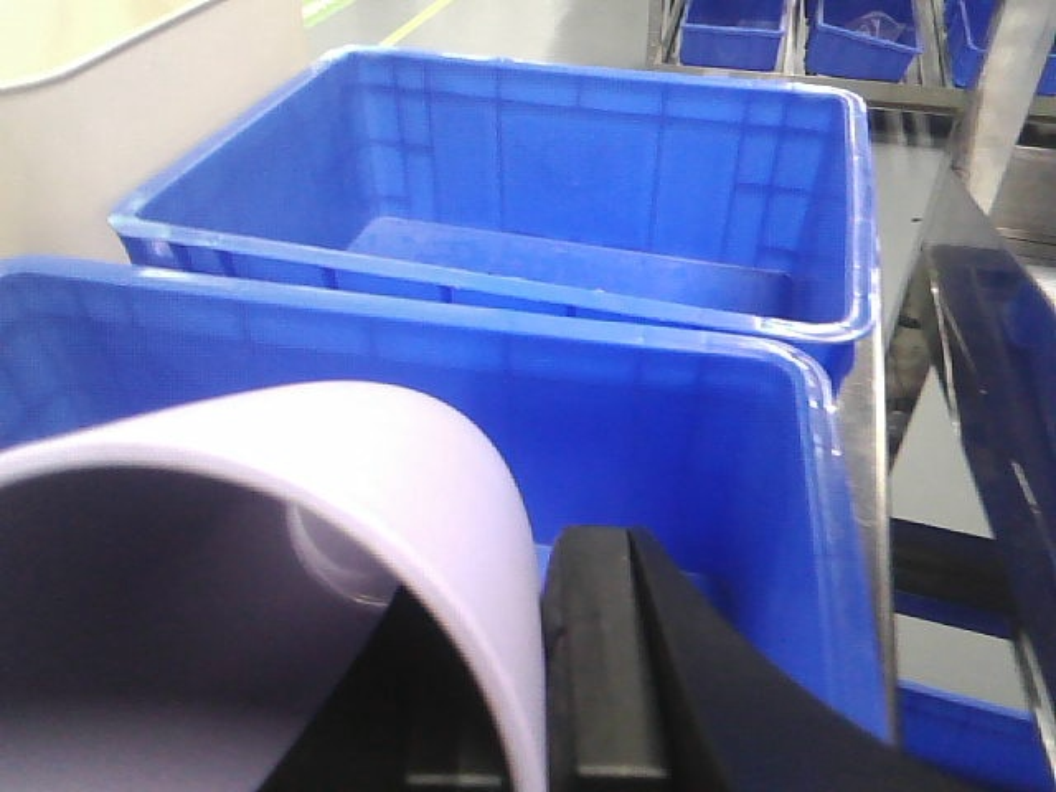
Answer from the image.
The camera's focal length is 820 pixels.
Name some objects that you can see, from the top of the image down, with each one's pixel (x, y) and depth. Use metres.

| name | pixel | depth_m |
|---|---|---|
| blue plastic bin | [743, 207] | 0.679 |
| blue plastic bin | [723, 446] | 0.405 |

